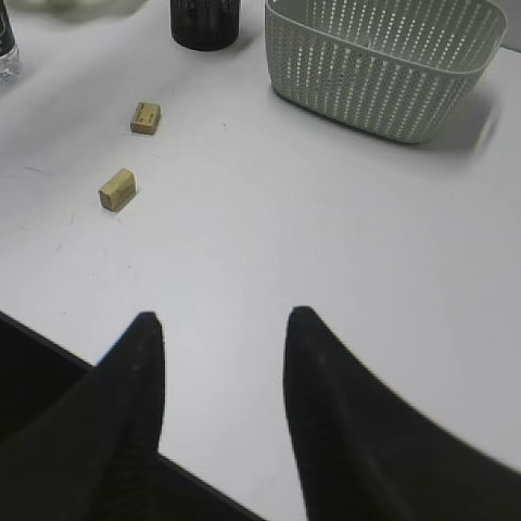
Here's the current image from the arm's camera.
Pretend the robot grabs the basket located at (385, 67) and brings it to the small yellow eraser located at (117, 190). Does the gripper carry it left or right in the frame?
Left.

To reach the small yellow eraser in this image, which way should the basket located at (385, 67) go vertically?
Down.

